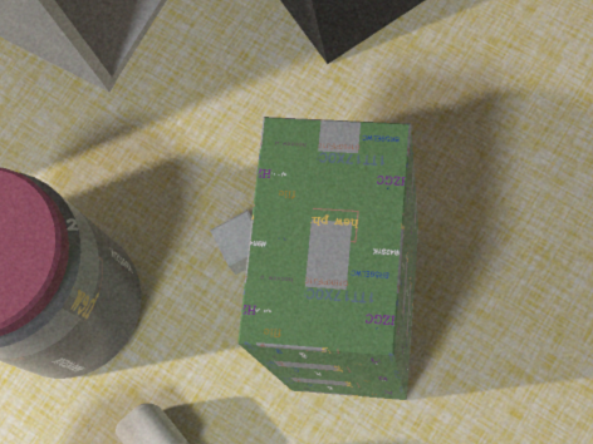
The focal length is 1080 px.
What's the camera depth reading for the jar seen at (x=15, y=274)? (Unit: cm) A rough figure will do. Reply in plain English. It's 50 centimeters away.
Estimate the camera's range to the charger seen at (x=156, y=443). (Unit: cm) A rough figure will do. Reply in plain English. I'd say 57 centimeters.
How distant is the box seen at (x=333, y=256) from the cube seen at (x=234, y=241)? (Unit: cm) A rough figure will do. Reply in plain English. About 17 centimeters apart.
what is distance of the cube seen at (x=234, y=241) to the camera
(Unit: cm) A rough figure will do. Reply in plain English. It's roughly 60 centimeters from the lens.
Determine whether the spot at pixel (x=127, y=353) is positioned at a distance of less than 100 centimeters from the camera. Yes
